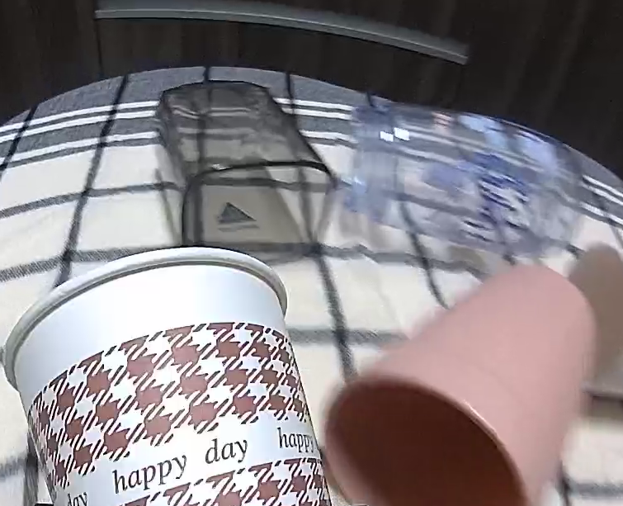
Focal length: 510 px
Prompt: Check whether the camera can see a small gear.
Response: no

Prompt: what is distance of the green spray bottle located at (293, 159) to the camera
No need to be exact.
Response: not in frame

